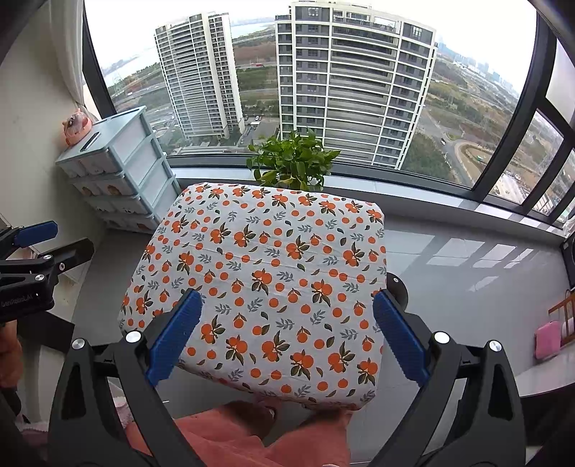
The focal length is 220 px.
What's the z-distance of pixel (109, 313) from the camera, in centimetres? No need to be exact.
Estimated at 102 cm.
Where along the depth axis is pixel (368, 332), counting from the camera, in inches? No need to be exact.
Maybe 16 in.
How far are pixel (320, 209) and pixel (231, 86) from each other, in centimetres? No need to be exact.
About 116 cm.
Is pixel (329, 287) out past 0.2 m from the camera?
Yep
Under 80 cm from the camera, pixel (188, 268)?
Yep
